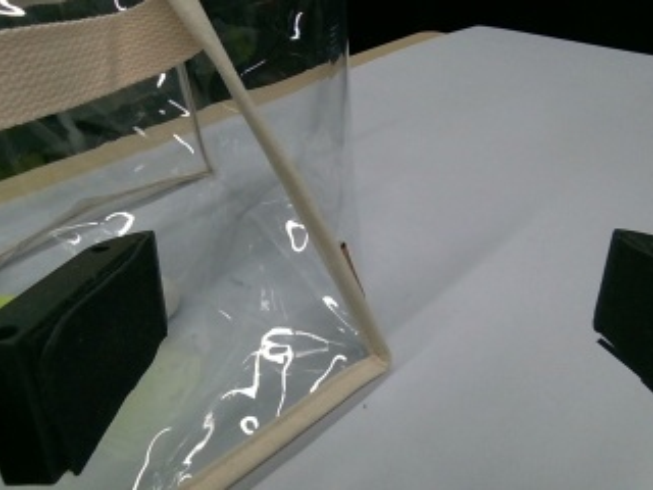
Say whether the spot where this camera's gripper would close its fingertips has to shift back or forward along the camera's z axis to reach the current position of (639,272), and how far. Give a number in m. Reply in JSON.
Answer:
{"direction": "back", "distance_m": 0.035}

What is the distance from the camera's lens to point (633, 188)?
29.7 cm

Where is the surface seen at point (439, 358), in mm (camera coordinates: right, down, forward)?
(54, 54, 207)

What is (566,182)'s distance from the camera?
0.310 meters

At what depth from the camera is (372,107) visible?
43.8cm

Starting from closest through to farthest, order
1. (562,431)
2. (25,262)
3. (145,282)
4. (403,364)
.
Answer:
(145,282) → (562,431) → (403,364) → (25,262)

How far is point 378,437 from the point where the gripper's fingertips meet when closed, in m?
0.100

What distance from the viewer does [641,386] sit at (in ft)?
0.607

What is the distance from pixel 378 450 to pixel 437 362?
0.051 m

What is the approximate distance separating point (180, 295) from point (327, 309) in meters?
0.086

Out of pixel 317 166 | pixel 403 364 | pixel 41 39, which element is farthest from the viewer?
pixel 317 166

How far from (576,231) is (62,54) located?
0.276 meters

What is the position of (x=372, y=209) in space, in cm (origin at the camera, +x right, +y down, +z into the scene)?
(3.2, -2.5, 30.5)

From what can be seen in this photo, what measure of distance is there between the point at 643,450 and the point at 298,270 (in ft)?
0.600

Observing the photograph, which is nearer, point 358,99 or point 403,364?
point 403,364

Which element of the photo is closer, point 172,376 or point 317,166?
point 172,376

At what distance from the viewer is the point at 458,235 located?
275 millimetres

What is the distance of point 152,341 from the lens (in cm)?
8.8

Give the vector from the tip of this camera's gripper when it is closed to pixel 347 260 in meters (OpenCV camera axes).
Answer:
(-0.006, 0.001, 0.091)

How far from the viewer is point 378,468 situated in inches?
6.73

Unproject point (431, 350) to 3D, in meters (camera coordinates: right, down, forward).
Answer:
(0.051, 0.051, 0.211)

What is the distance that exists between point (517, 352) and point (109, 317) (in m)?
0.186

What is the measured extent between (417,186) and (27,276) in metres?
0.266

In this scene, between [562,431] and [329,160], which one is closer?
[562,431]

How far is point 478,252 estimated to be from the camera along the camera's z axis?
0.261m

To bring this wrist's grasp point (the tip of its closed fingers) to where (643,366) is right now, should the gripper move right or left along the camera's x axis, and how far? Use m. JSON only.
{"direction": "right", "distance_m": 0.042}

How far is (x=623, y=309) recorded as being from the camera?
81 millimetres
